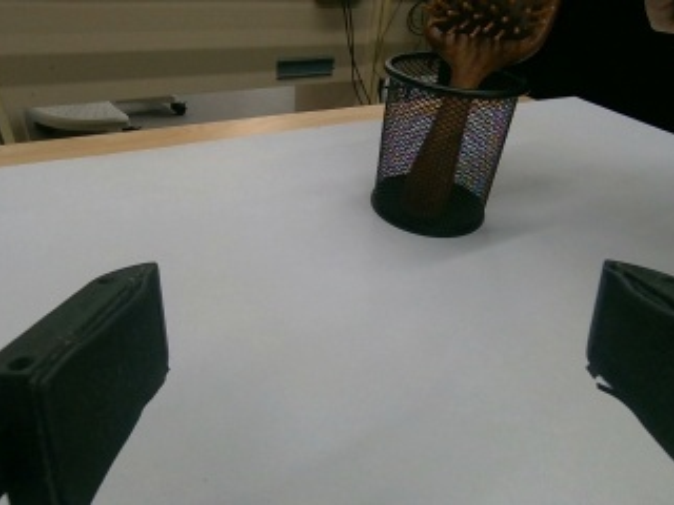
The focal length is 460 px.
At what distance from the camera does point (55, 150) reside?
1.307 feet

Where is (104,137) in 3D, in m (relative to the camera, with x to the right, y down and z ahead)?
(-0.221, -0.109, 0.428)

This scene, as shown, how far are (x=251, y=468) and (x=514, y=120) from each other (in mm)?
478

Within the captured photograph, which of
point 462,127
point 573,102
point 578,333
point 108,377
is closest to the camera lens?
point 108,377

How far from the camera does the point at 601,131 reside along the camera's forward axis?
51.4cm

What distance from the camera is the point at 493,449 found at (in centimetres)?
18.4

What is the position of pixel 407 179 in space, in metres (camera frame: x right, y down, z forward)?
(0.046, -0.047, 0.299)

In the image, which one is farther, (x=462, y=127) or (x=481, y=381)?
(x=462, y=127)

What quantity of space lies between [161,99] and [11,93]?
956mm

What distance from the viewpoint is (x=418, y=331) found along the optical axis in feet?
0.770

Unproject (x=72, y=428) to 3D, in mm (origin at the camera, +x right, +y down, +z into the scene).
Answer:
(-36, 24, 61)

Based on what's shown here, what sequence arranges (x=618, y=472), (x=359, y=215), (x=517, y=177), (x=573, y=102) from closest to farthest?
(x=618, y=472), (x=359, y=215), (x=517, y=177), (x=573, y=102)

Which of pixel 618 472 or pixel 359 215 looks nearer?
pixel 618 472

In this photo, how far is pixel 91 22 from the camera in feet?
3.792

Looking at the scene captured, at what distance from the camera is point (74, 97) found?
4.071ft

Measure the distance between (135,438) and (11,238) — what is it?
0.168 meters

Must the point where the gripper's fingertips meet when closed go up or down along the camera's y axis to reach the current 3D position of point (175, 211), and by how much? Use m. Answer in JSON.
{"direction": "up", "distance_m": 0.035}

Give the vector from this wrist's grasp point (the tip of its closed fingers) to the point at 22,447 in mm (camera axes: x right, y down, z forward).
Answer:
(-47, 17, -57)

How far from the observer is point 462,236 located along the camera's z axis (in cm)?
31.3

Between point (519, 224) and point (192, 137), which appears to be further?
point (192, 137)

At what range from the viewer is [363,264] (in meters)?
0.278

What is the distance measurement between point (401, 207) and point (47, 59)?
124.7cm

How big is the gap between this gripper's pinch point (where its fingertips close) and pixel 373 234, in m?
0.193

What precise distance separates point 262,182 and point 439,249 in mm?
145

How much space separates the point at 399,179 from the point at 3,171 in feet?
0.948

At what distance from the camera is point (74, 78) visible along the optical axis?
1.214 meters

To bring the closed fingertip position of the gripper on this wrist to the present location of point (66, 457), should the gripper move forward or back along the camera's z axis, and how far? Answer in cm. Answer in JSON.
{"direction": "back", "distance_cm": 5.4}
